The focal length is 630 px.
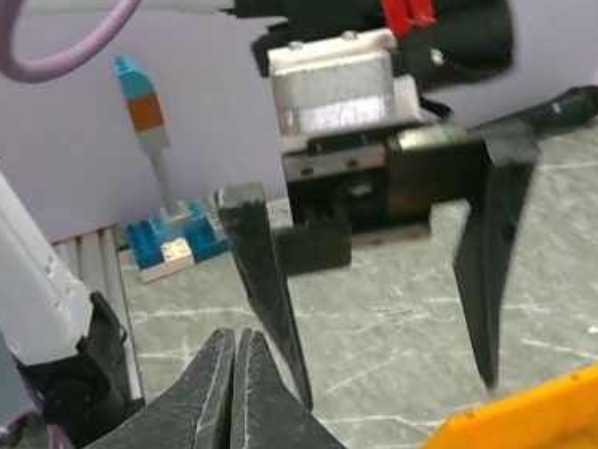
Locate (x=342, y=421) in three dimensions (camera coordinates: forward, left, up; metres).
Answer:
(0.565, -0.040, -0.179)

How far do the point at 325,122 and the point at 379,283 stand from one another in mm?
472

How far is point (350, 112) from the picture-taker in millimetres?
232

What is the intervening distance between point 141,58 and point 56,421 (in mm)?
391

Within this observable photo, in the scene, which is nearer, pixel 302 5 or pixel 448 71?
pixel 302 5

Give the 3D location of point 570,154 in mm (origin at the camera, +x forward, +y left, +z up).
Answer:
(821, -341, 88)

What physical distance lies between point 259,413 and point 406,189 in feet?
0.693

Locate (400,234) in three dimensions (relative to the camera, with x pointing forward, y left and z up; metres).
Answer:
(0.344, -0.054, -0.006)

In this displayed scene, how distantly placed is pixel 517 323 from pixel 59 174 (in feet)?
1.766

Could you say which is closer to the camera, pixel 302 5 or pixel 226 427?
pixel 226 427

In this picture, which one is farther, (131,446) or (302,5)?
(302,5)

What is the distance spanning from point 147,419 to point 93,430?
495mm

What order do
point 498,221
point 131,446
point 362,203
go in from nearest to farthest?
point 131,446 → point 498,221 → point 362,203

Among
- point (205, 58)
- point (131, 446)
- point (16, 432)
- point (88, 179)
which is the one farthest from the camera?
point (88, 179)

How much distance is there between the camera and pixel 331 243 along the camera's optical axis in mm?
326

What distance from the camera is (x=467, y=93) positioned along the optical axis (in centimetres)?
87.0

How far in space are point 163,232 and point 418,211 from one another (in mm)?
462

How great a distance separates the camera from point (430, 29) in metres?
0.312

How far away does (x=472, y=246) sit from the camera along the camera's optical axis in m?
0.300

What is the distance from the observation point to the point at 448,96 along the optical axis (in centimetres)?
86.3

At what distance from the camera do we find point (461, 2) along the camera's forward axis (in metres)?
0.315

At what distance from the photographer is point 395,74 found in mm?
232

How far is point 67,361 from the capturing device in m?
0.468
